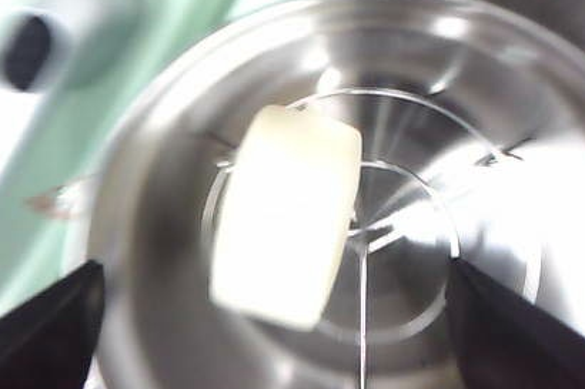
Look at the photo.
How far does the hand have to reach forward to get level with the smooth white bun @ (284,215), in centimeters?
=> Roughly 5 cm.
